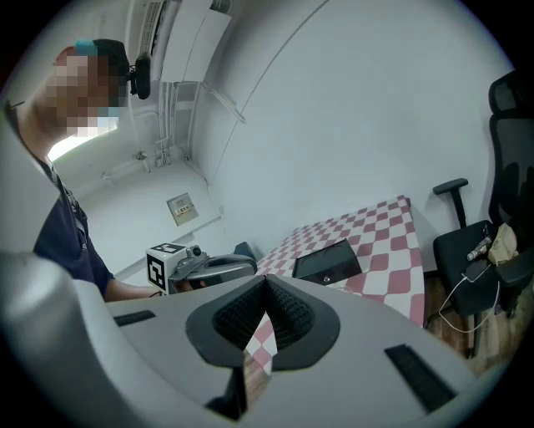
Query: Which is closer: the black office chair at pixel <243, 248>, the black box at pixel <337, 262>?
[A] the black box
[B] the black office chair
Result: A
